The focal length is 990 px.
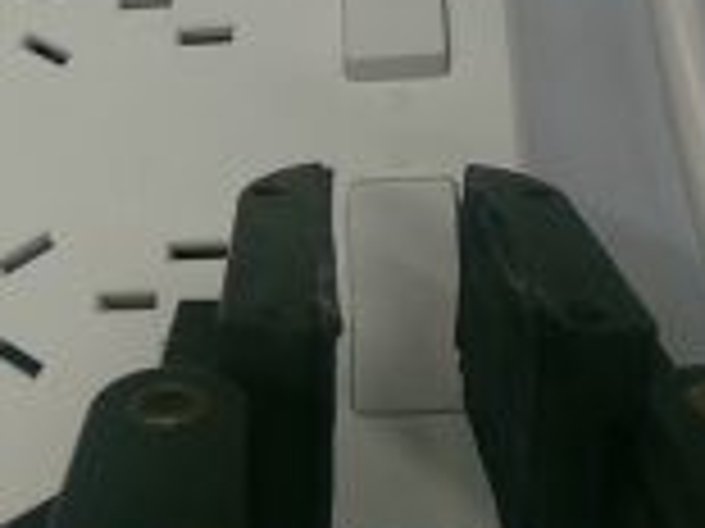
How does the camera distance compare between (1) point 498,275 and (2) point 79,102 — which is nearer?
(1) point 498,275

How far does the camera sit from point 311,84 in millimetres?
131

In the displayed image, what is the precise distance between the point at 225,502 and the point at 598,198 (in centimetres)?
10.0

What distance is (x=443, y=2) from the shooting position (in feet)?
0.43

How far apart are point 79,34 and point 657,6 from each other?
8.0 centimetres

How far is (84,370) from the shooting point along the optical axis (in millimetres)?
121

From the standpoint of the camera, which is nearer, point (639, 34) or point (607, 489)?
point (607, 489)

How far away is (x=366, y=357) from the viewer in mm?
101

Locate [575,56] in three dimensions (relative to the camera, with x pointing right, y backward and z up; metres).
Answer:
(0.035, -0.156, 0.033)

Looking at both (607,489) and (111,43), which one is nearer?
(607,489)

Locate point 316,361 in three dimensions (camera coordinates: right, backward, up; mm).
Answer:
(-3, -75, -7)

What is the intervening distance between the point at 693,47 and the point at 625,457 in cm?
7.4

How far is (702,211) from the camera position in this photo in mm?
126

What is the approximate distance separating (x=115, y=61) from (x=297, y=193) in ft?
0.17

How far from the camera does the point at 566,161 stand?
0.15 meters

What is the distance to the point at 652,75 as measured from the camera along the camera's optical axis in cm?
15.4

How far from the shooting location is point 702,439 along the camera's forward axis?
69 mm
